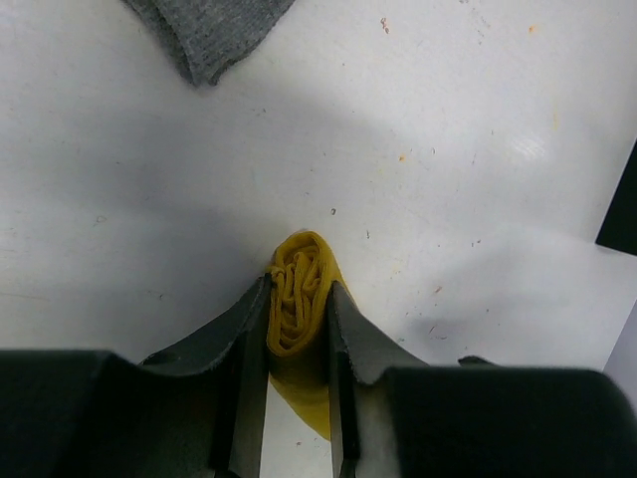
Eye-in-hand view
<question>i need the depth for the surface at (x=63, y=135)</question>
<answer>Roughly 4.1 inches</answer>
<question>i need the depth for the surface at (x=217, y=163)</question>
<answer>Roughly 5.1 inches</answer>
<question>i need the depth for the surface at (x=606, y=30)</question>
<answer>Roughly 9.9 inches</answer>
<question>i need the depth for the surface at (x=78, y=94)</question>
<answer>Roughly 4.0 inches</answer>
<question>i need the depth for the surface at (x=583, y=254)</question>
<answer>Roughly 14.3 inches</answer>
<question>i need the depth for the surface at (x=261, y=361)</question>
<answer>Roughly 4.5 inches</answer>
